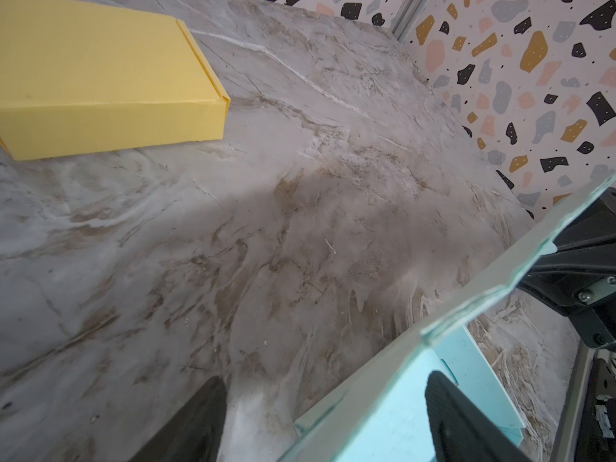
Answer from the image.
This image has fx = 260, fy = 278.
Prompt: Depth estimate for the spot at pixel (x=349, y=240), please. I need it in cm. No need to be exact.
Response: 28

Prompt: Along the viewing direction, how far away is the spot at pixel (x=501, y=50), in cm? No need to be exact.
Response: 54

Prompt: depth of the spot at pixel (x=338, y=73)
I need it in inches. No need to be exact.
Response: 17

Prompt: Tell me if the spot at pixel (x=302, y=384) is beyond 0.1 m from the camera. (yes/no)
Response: Yes

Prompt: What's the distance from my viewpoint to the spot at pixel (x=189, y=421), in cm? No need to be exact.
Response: 7

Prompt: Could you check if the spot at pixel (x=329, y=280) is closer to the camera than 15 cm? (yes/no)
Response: No

